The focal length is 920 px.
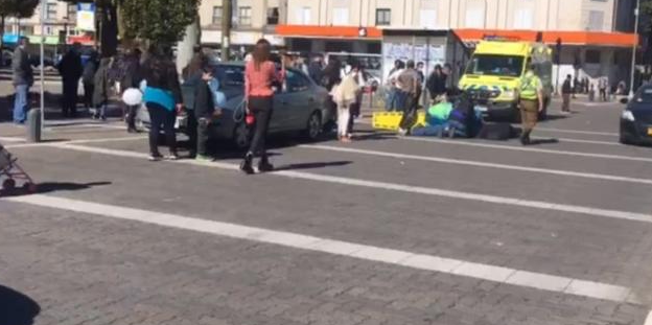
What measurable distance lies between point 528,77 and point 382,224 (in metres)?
10.8

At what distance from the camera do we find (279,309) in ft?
20.3

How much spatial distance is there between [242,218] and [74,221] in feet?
5.42

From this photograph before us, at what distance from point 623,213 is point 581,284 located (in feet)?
13.2

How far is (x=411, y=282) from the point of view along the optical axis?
7.07 meters

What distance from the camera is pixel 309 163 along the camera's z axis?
14.4 metres

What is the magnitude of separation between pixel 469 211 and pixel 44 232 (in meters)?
4.69

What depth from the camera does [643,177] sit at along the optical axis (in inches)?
592

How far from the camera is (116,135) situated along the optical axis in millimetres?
17436

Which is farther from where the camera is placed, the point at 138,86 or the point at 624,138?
the point at 624,138

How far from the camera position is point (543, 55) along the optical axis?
106 ft

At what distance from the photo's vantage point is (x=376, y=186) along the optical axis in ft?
40.0

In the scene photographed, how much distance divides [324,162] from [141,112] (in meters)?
3.64

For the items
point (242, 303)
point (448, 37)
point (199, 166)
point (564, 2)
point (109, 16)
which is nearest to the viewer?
point (242, 303)

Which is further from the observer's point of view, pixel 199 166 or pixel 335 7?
pixel 335 7

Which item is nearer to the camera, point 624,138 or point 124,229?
point 124,229

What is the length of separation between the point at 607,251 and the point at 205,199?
4504 mm

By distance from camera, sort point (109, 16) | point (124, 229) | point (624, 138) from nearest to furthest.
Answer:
point (124, 229), point (624, 138), point (109, 16)

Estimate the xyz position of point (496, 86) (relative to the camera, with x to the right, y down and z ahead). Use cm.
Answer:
(507, -226, 2706)

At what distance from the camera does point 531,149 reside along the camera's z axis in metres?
19.1

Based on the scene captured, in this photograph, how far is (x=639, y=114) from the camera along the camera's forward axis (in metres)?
20.8

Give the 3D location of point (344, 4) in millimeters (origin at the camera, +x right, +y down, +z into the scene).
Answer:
(1521, -13127, 76000)

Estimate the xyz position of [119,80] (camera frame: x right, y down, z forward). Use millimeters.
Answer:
(-4843, -1915, 21632)
